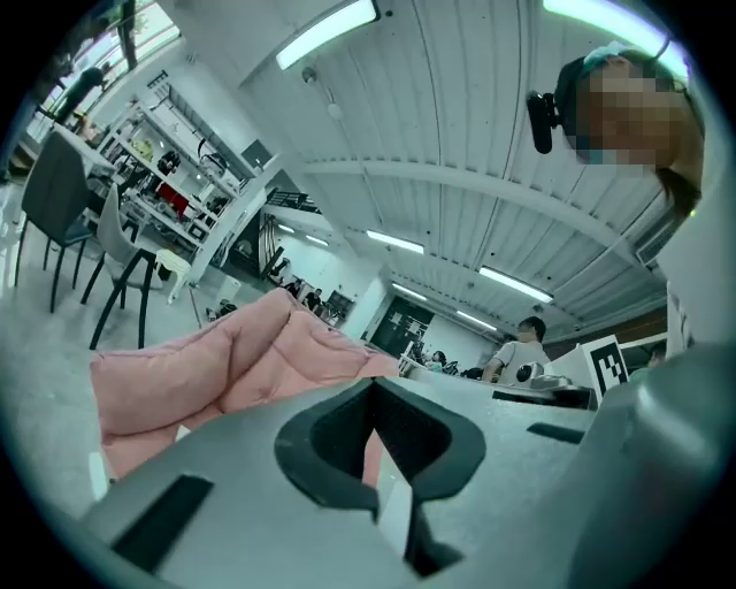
What's the z-distance of pixel <518, 186> from the camera? Reply in plain English. In camera coordinates, pixel <518, 186> has a depth of 131 centimetres.
Camera-to-pixel <406, 322> range? Reply in plain English. From where the picture was taken, pixel <406, 322> is about 455 centimetres away.
camera to the pink seat near <229, 361> distance pls
Reply in plain English. The pink seat near <229, 361> sits 45 centimetres from the camera.
